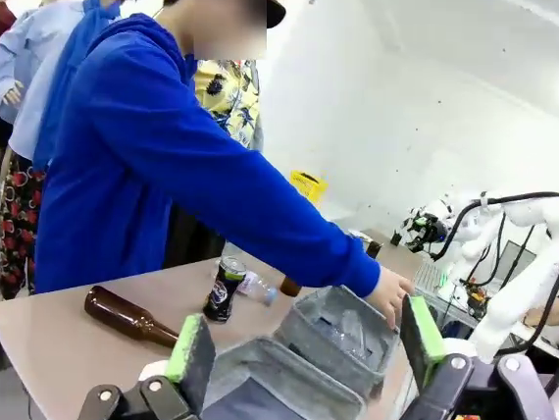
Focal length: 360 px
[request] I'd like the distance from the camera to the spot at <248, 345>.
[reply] 0.56 m
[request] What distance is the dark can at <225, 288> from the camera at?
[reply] 0.68 m
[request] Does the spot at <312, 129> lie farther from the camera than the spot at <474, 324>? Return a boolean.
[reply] True
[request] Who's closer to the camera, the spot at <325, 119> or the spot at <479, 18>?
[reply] The spot at <479, 18>
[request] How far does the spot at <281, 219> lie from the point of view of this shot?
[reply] 0.50 m
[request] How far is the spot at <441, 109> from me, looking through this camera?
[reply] 3.27 m
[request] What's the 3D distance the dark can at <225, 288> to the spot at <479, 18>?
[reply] 2.49 m
